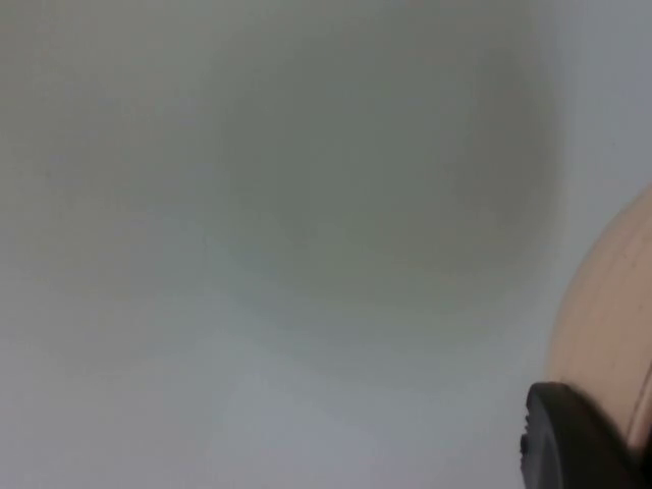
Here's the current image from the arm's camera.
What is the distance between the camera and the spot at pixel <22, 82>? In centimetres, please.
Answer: The z-distance from the camera to the spot at pixel <22, 82> is 19.5 centimeters.
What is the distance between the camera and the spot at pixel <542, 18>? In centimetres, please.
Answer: The z-distance from the camera to the spot at pixel <542, 18> is 25.5 centimeters.
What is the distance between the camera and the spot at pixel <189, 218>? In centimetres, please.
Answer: The z-distance from the camera to the spot at pixel <189, 218> is 21.6 centimeters.
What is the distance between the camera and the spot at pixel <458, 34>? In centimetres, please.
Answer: The z-distance from the camera to the spot at pixel <458, 34> is 24.3 centimeters.
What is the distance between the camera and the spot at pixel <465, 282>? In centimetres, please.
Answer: The z-distance from the camera to the spot at pixel <465, 282> is 25.3 centimeters.
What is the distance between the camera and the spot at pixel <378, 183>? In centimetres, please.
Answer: The z-distance from the camera to the spot at pixel <378, 183> is 23.7 centimeters.
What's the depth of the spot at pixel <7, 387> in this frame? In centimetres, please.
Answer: The z-distance from the camera to the spot at pixel <7, 387> is 20.3 centimeters.
